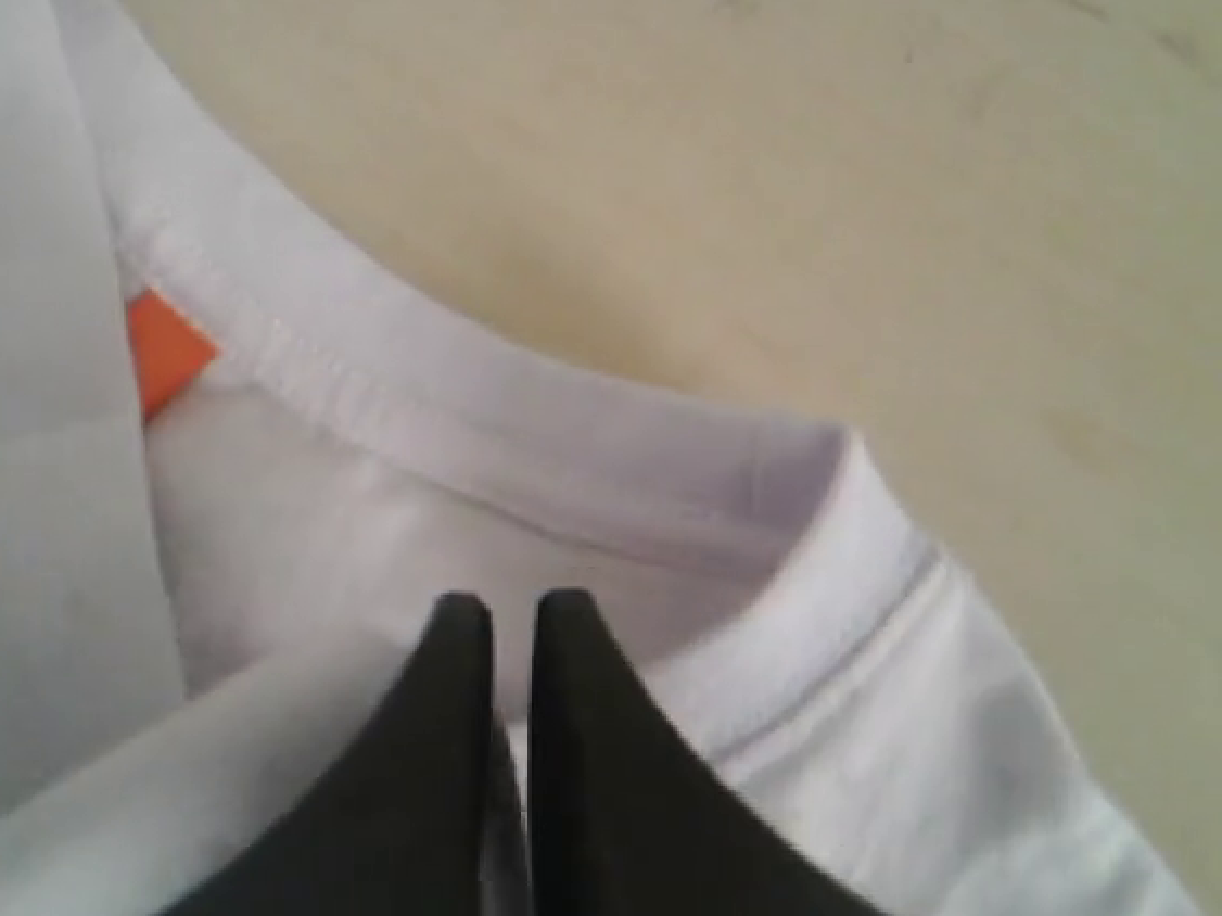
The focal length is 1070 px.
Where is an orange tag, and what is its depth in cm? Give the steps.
Pixel: (166, 354)
Endpoints: (128, 330), (185, 387)
Span in pixels = √((185 - 128)² + (387 - 330)²) = 81 px
Physical span ≈ 1.2 cm
Depth = focal length × physical span / span in pixels = 1070 × 1.2 / 81 = 15.9 cm
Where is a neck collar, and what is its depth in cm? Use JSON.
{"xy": [487, 433], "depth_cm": 16.1}
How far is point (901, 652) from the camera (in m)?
0.149
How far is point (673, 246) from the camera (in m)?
0.168
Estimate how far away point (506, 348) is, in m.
0.163
